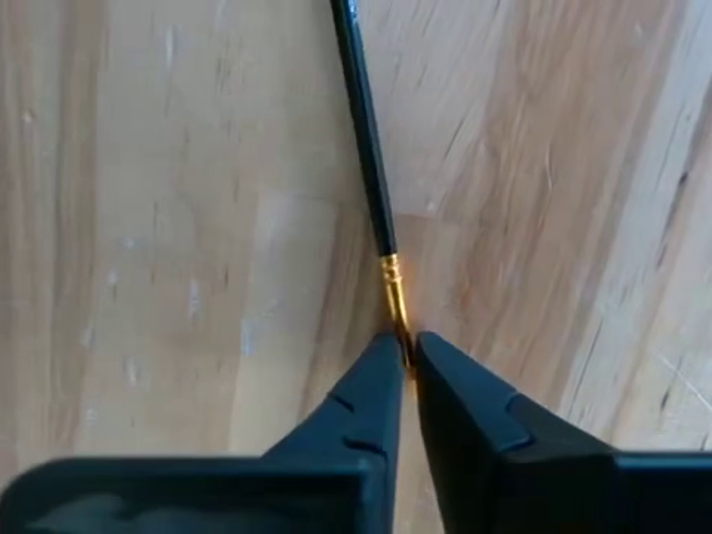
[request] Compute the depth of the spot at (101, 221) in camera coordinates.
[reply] 10.4 cm
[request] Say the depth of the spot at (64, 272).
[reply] 10.7 cm
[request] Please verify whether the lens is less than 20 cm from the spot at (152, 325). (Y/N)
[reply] Y
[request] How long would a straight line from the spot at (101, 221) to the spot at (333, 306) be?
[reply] 5.3 cm
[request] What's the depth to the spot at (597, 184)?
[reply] 10.0 cm
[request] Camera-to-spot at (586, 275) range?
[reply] 10.4 cm
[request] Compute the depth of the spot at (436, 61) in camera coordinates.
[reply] 9.5 cm
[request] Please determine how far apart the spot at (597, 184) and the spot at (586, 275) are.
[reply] 2.0 cm
